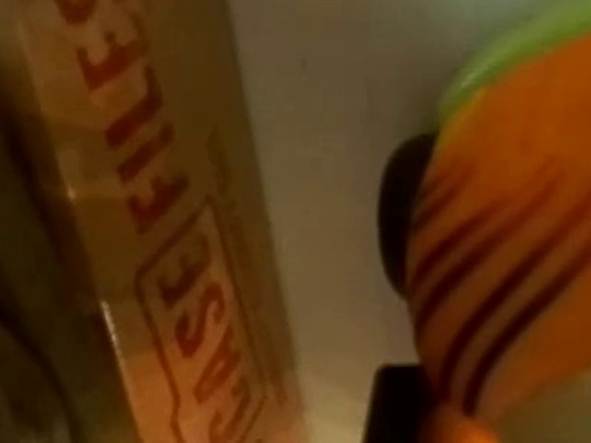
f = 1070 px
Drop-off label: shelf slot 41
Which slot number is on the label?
41
Which one is deeper in the image, the point at (312, 101) or the point at (47, 268)?
the point at (312, 101)
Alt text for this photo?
Case Files box beside an orange striped object
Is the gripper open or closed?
Can't tell from this view
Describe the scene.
A tan box with red lettering reading "CASE FILES" runs along the left side, turned sideways. On the right is a rounded orange object with dark stripes and a green edge, with black parts beside it. A plain pale surface lies between them, and the image is dim and blurry.
